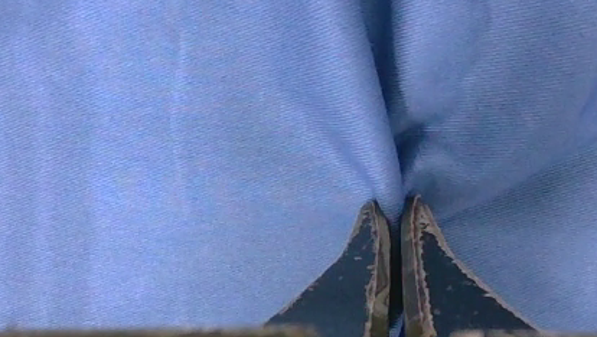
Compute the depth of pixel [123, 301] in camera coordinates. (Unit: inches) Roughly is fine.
7 inches.
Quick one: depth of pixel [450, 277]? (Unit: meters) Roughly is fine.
0.09 meters.
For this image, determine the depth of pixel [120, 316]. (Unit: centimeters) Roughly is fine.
17 centimeters.
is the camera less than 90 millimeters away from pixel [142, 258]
Nope.
